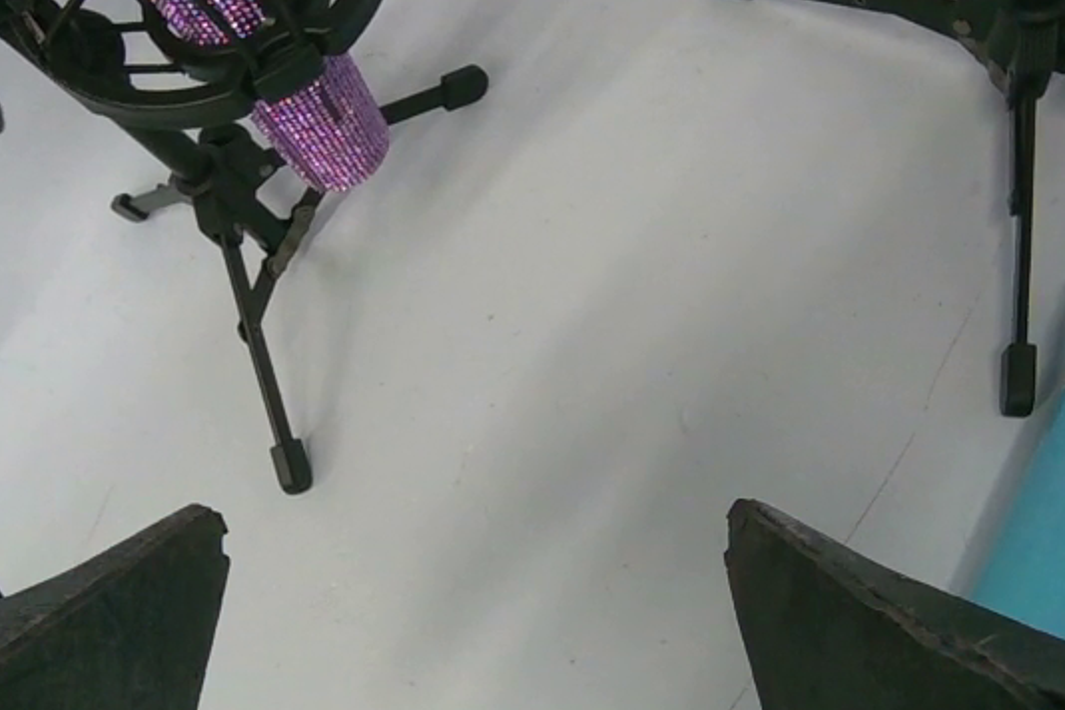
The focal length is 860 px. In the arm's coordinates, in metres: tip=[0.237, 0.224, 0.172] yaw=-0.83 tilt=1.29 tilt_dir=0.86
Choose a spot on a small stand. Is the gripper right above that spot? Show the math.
Small stand: pixel (1044, 18)
Going straight down, the gripper lands at: (651, 636)
Offset right in the image ~ 0.141 m
Offset up in the image ~ 0.168 m
Image right, in the arm's axes = (cos(yaw), sin(yaw)) = (cos(-0.83), sin(-0.83)) = (0.675, -0.738)
Image up, in the arm's axes = (-sin(yaw), cos(yaw)) = (0.738, 0.675)
Move = offset right * image right + offset up * image up = 0.141 * (0.675, -0.738) + 0.168 * (0.738, 0.675) = (0.219, 0.009) m
Goal = tip + move = (0.237, 0.224) + (0.219, 0.009) = (0.456, 0.233) m
Distance to move = sqrt(0.219**2 + 0.009**2) = 0.219 m
Lined up (within 0.02 m)? 0.219 >= 0.02, so no
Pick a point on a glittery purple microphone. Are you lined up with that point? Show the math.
Glittery purple microphone: pixel (320, 126)
Going straight down, the gripper lands at: (651, 636)
Offset right in the image ~ -0.071 m
Offset up in the image ~ 0.145 m
Image right, in the arm's axes = (cos(yaw), sin(yaw)) = (cos(-0.83), sin(-0.83)) = (0.675, -0.738)
Image up, in the arm's axes = (-sin(yaw), cos(yaw)) = (0.738, 0.675)
Move = offset right * image right + offset up * image up = -0.071 * (0.675, -0.738) + 0.145 * (0.738, 0.675) = (0.059, 0.150) m
Goal = tip + move = (0.237, 0.224) + (0.059, 0.150) = (0.296, 0.374) m
Distance to move = sqrt(0.059**2 + 0.150**2) = 0.161 m
Lined up (within 0.02 m)? 0.161 >= 0.02, so no
